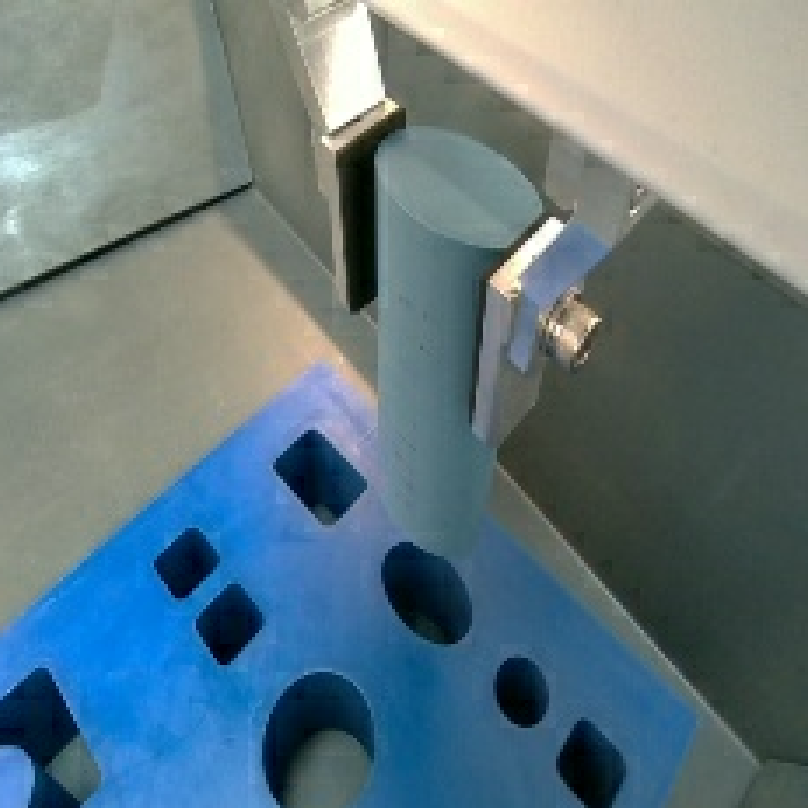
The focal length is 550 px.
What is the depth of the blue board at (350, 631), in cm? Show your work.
Real size ≈ 25.6 cm
Edges: (5, 631), (606, 631)
Apparent size = 606 − 5 = 601 px
Distance = focal length × real size ÷ apparent size = 550 × 25.6 ÷ 601 = 23.4 cm
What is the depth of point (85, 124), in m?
0.432
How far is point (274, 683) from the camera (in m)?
0.221
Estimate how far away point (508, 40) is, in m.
0.081
